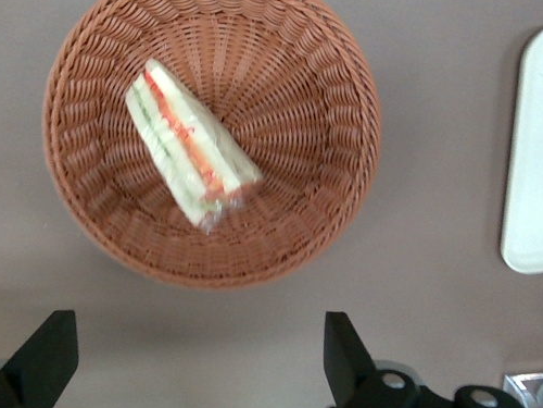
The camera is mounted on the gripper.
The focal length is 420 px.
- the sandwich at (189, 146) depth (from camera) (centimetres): 32
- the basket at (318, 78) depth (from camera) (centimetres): 39
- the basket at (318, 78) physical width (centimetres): 29
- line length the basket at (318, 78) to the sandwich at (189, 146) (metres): 0.15
